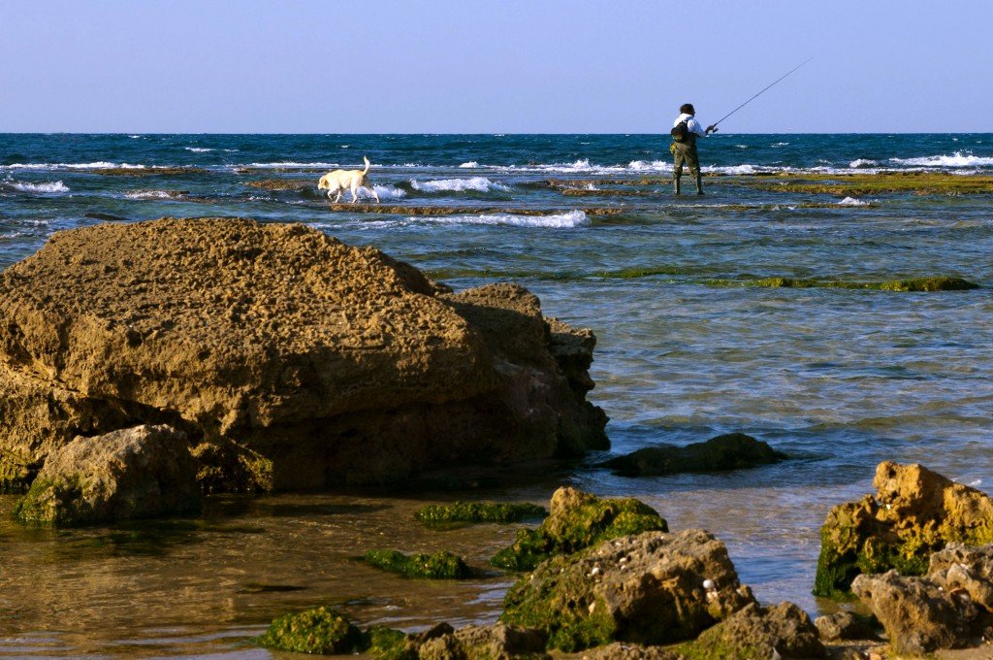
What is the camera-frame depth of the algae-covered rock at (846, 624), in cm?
709.4
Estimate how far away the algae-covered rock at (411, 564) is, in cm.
867.2
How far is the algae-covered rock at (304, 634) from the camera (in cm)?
718.7
